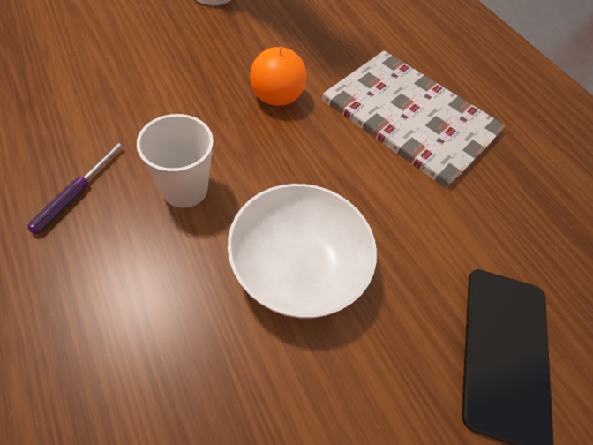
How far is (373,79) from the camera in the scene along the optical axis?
0.57 metres

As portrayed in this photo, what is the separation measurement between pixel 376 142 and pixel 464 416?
316 millimetres

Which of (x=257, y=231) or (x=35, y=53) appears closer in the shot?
(x=257, y=231)

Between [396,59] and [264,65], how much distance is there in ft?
0.71

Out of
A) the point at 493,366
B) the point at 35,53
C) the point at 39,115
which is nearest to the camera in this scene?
the point at 493,366

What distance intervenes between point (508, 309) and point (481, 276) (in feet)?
0.13

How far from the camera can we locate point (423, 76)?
580mm

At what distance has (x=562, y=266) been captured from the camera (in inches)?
18.03

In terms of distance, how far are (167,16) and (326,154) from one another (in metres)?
0.34

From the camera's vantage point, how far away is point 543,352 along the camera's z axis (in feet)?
1.30

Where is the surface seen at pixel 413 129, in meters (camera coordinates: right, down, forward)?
(0.147, -0.118, 0.524)

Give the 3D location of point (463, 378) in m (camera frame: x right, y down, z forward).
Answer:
(0.152, 0.142, 0.380)

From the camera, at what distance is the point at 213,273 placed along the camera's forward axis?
40.6cm

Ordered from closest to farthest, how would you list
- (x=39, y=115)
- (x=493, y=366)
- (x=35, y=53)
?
(x=493, y=366), (x=39, y=115), (x=35, y=53)

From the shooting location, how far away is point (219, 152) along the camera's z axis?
19.13 inches

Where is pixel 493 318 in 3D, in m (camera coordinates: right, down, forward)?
(0.191, 0.093, 0.408)

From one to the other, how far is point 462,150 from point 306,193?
221 mm

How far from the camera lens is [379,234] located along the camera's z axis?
452mm

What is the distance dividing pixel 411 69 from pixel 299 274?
35.7 cm

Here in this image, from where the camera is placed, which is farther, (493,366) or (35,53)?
(35,53)

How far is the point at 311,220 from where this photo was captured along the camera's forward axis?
1.434ft

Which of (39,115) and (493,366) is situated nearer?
(493,366)

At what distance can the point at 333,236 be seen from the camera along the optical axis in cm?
43.2
